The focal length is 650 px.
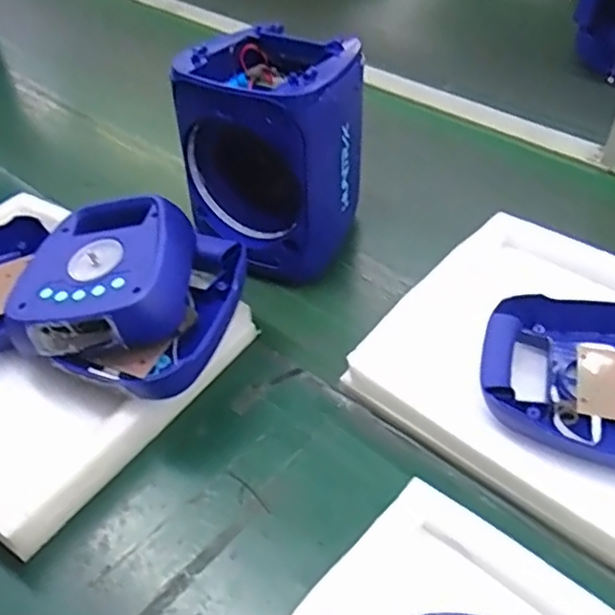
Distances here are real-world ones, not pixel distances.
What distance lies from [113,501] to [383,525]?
22.6 cm

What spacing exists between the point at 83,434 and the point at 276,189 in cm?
30.2

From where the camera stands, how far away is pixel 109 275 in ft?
1.854

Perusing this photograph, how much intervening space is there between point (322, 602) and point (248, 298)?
1.077 feet

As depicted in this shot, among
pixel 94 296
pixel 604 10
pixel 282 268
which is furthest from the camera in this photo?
pixel 604 10

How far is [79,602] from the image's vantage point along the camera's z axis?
1.562ft

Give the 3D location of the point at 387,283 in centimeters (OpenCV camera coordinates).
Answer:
(9.0, -2.7, 73.5)

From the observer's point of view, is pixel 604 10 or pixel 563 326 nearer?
pixel 563 326

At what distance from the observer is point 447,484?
53.3 cm

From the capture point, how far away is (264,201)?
0.687m

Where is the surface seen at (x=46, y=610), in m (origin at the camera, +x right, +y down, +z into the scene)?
(-0.191, 0.222, 0.476)

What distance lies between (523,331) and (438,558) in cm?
22.9

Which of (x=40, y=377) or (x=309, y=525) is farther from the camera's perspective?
(x=40, y=377)

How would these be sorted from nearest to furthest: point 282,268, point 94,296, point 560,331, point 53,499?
1. point 53,499
2. point 94,296
3. point 560,331
4. point 282,268

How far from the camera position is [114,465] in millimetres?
538

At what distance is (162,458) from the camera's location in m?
0.565

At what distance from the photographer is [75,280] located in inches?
22.69

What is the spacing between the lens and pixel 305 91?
587 mm

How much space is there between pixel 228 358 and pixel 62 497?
0.200m

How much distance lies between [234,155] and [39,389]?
0.296 m

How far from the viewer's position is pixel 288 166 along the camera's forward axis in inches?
25.00

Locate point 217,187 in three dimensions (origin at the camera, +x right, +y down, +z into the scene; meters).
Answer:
(-0.098, -0.130, 0.709)

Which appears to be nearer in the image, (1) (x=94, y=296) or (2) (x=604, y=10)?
(1) (x=94, y=296)
